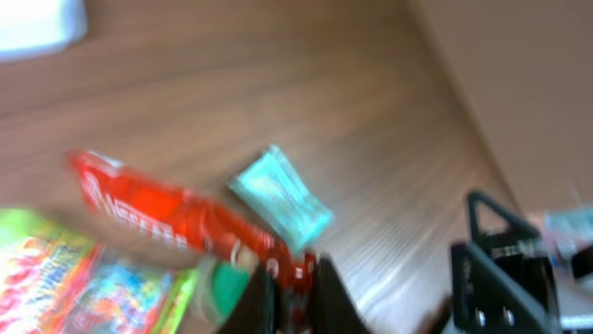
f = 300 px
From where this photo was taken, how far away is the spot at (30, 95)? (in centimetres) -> 28.3 centimetres
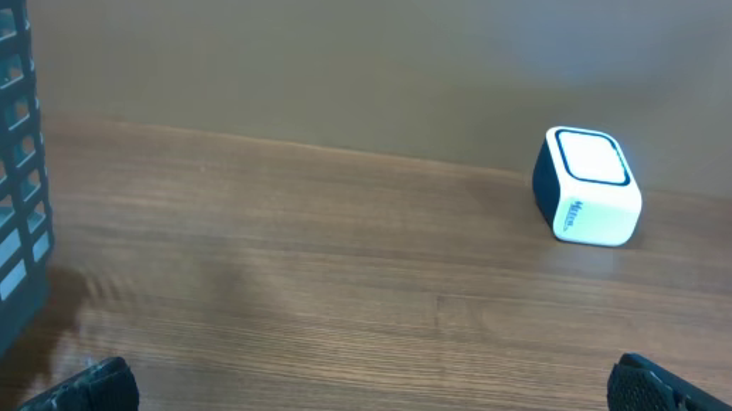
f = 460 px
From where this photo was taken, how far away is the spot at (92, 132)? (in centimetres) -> 58.2 centimetres
